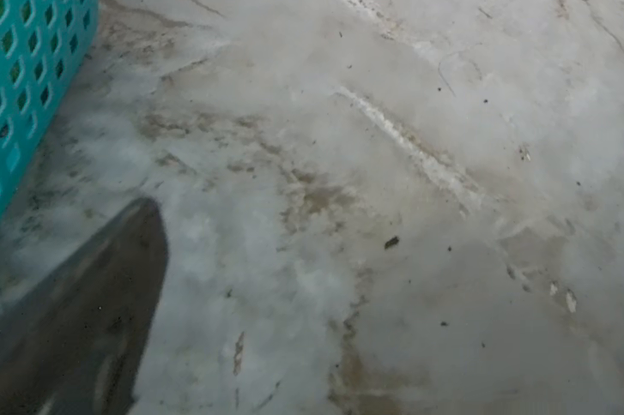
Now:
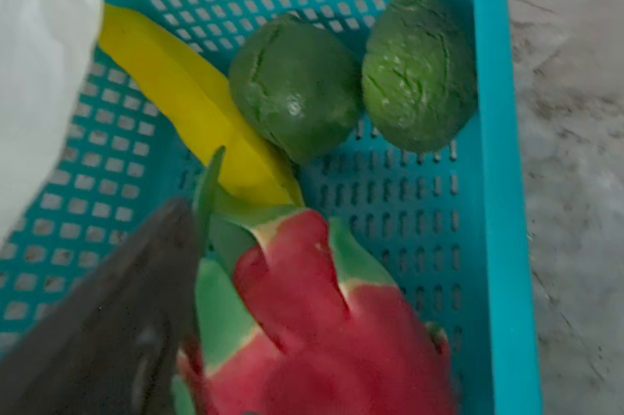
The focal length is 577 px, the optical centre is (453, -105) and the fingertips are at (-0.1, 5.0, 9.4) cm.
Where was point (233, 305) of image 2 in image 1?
out of view
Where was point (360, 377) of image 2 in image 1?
out of view
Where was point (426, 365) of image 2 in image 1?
out of view
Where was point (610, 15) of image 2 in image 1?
[290, 26]
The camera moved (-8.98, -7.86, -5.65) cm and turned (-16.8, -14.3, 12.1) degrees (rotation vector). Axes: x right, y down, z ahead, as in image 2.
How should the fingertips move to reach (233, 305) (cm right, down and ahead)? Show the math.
In image 1: out of view, so can't triangulate
Depth by eye ≈ 21.1 cm
Right of the camera ≈ -8.0 cm
Down from the camera ≈ 14.1 cm
Offset = (right, down, depth) − fingertips = (-8.0, 14.1, 21.1) − (-0.1, 5.0, 9.4) = (-7.9, 9.1, 11.7) cm
If I closed now, would that point be between the fingertips? no
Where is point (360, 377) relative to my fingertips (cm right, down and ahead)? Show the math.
In image 1: out of view, so can't triangulate
Depth by eye ≈ 19.3 cm
Right of the camera ≈ -3.1 cm
Down from the camera ≈ 15.1 cm
Offset = (right, down, depth) − fingertips = (-3.1, 15.1, 19.3) − (-0.1, 5.0, 9.4) = (-3.0, 10.1, 9.9) cm
If I closed now, would that point be between the fingertips? no
